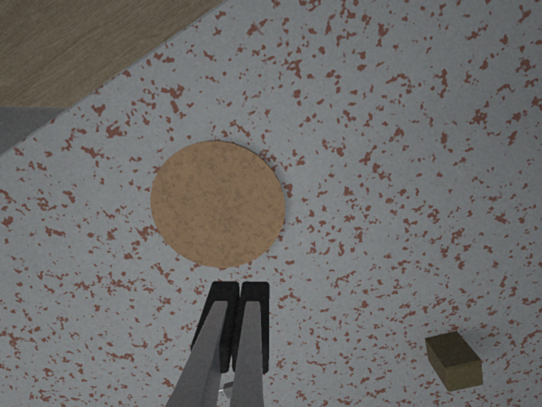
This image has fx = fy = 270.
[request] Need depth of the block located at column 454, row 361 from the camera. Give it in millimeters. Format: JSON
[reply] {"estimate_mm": 202}
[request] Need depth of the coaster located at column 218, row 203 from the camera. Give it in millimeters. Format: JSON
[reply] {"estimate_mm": 185}
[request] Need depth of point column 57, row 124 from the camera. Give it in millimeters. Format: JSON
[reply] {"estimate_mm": 172}
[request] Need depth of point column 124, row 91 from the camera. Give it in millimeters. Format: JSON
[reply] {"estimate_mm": 166}
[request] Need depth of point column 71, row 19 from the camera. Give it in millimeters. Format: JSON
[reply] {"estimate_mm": 914}
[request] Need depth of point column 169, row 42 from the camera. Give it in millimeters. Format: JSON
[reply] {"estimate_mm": 157}
